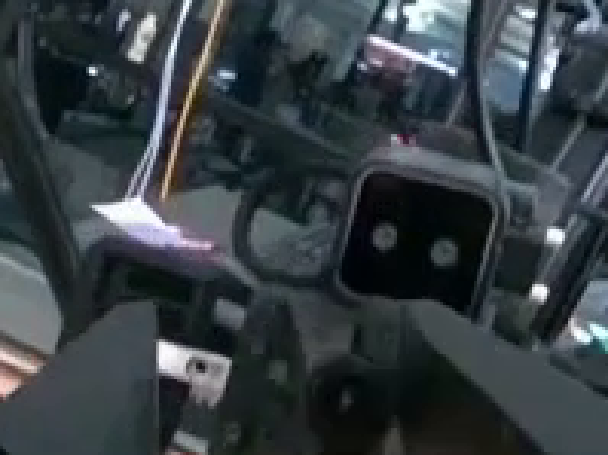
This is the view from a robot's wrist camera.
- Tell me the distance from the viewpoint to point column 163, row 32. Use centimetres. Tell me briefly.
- In camera coordinates, point column 163, row 32 has a depth of 342 centimetres.
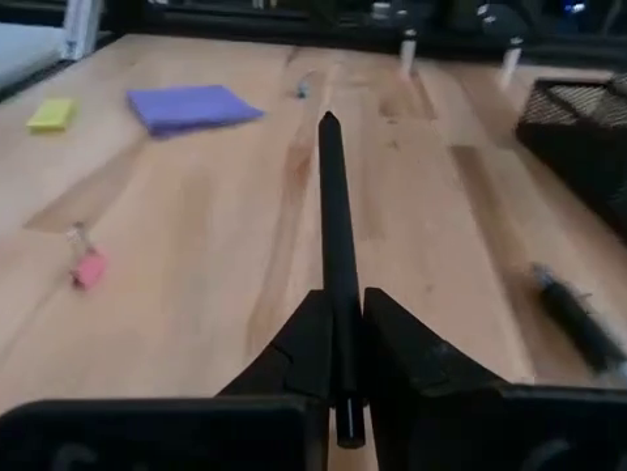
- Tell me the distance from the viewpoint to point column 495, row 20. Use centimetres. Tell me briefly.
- In camera coordinates, point column 495, row 20 has a depth of 44 centimetres.
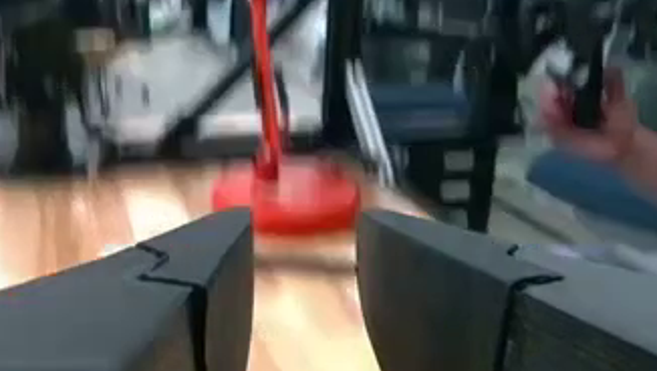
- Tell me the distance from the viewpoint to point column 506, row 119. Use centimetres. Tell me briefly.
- In camera coordinates, point column 506, row 119 has a depth of 95 centimetres.
